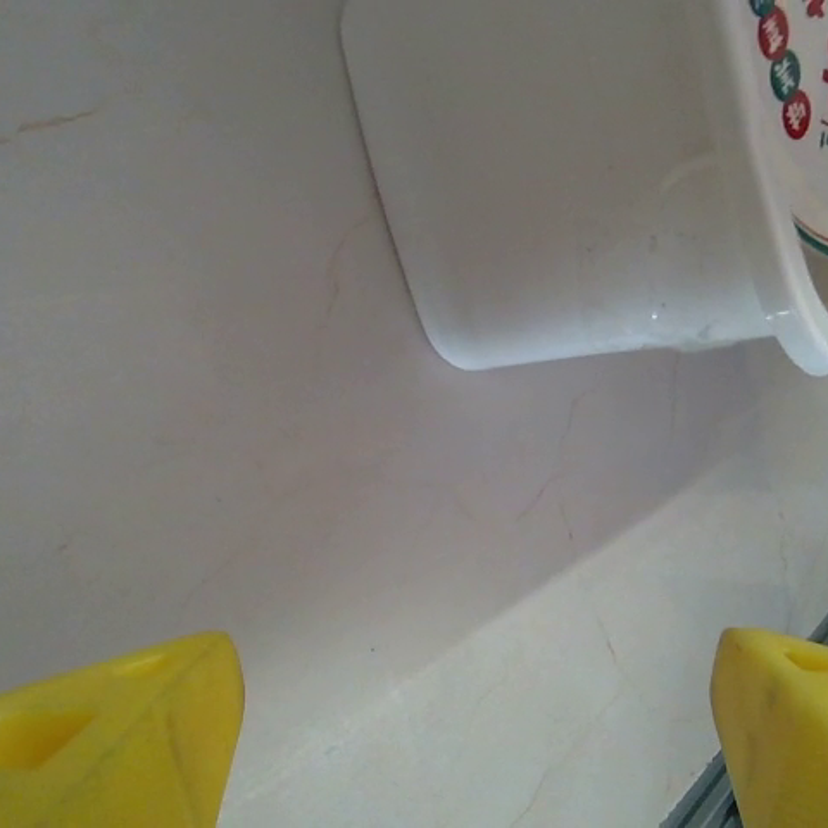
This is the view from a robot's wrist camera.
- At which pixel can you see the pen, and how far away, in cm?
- can't see any pen
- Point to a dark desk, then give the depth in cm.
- not in frame
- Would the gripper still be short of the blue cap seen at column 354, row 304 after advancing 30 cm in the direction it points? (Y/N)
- not in frame
